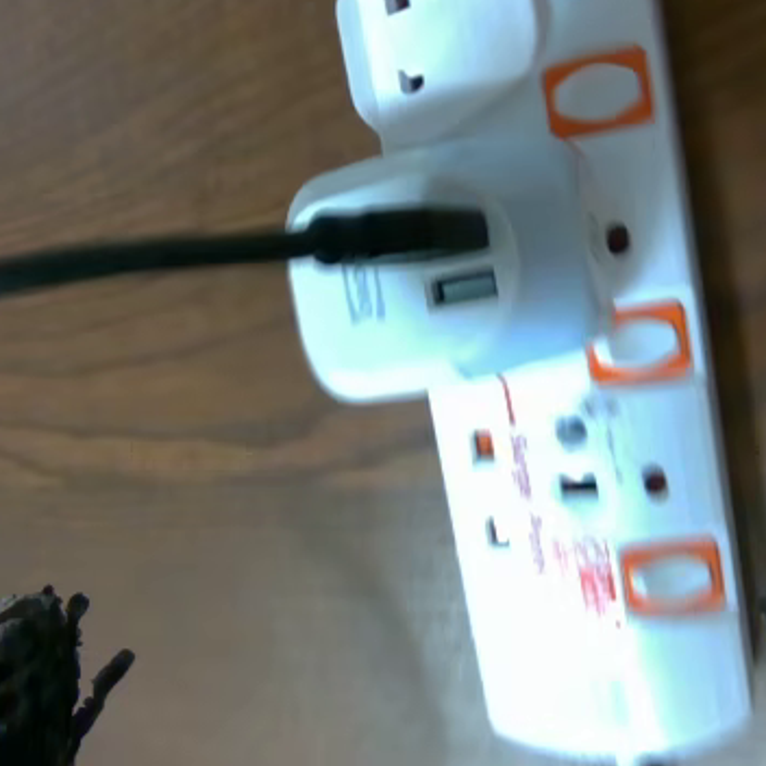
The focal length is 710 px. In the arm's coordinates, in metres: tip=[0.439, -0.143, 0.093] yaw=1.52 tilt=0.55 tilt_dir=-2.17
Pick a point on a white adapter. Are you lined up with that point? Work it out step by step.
White adapter: at (414, 325)
Going straight down, the gripper lands at: (568, 472)
Gap right in the image ~ -0.025 m
Gap up in the image ~ 0.037 m
Image right, in the arm's axes = (cos(yaw), sin(yaw)) = (cos(1.52), sin(1.52)) = (0.051, 0.999)
Image up, in the arm's axes = (-sin(yaw), cos(yaw)) = (-0.999, 0.051)
Move = gap right * image right + gap up * image up = -0.025 * (0.051, 0.999) + 0.037 * (-0.999, 0.051) = (-0.038, -0.023) m
Target = tip + move = (0.439, -0.143) + (-0.038, -0.023) = (0.401, -0.166) m
Length of the move = sqrt((-0.038)**2 + (-0.023)**2) = 0.044 m
Lined up (within 0.02 m)? 0.044 >= 0.02, so no
